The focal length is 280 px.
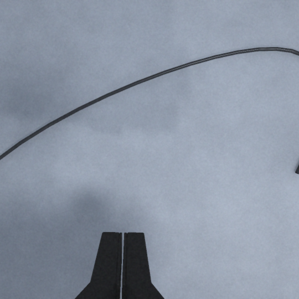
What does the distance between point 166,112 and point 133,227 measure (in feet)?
0.32

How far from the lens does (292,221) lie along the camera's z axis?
21.8 centimetres

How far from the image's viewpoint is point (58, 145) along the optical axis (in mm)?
231

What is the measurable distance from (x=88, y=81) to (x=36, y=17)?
7.8cm

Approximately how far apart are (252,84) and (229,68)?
0.02 meters

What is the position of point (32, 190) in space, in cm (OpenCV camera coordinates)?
(-9.8, 3.4, 22.7)

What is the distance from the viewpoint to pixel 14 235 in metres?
0.22

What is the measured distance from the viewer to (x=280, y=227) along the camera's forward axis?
0.22 metres

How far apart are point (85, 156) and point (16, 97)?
81 mm

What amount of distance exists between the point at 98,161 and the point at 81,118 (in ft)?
0.13

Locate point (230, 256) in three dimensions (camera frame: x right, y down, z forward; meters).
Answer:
(0.063, 0.083, 0.216)

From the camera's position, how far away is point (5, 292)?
0.22 m

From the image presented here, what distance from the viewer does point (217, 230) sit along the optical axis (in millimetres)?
219

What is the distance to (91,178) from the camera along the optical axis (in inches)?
8.92

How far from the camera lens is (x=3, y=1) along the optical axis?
248mm

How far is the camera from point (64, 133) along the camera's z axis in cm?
23.2

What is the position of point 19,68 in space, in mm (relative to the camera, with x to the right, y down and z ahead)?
(-116, -71, 240)

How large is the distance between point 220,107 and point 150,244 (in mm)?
125
